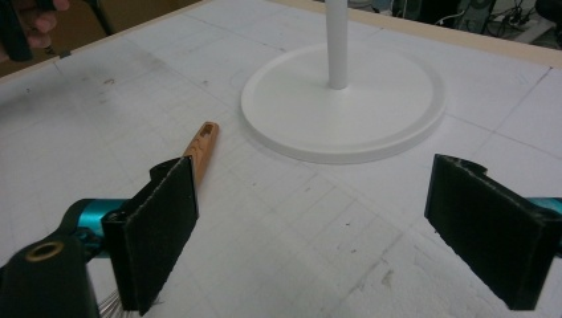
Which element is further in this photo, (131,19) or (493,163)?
(131,19)

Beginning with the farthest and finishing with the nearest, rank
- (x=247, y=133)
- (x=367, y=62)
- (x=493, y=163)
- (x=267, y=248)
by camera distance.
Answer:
(x=367, y=62), (x=247, y=133), (x=493, y=163), (x=267, y=248)

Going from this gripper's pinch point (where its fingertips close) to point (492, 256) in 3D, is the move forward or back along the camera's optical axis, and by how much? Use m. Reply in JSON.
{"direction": "back", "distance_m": 0.041}

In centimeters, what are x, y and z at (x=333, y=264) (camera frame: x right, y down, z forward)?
(3.2, 6.4, 17.4)

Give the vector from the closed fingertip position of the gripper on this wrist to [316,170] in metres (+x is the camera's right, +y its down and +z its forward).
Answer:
(0.020, 0.003, 0.120)

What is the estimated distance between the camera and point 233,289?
17.3cm

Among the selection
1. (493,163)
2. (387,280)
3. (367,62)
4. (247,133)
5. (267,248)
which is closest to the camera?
(387,280)

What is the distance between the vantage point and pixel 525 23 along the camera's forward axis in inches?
63.87

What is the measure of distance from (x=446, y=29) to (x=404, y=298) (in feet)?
1.18

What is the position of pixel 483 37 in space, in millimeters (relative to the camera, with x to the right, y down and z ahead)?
(243, -145, 343)

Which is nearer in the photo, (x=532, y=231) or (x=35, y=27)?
(x=532, y=231)

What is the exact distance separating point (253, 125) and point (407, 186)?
0.471 ft

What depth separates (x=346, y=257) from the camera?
0.18m

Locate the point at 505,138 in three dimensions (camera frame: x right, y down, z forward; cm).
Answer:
(17.8, -1.6, 22.6)

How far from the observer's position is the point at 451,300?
0.492ft

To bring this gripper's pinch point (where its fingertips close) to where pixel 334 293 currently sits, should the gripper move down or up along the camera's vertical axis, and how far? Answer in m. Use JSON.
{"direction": "down", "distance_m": 0.070}

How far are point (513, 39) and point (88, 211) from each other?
204.0 cm

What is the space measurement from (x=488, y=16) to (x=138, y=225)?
183.6 centimetres

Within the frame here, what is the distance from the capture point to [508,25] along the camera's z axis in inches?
64.65

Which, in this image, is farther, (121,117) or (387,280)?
(121,117)

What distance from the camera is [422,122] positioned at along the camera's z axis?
0.24 m

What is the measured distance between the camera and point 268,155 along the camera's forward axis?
25.3cm

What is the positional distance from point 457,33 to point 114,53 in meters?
0.52

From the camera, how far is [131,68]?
1.425 ft

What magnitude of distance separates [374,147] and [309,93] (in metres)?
0.10

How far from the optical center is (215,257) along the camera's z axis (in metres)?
0.19

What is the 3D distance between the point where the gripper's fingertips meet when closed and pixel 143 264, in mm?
64
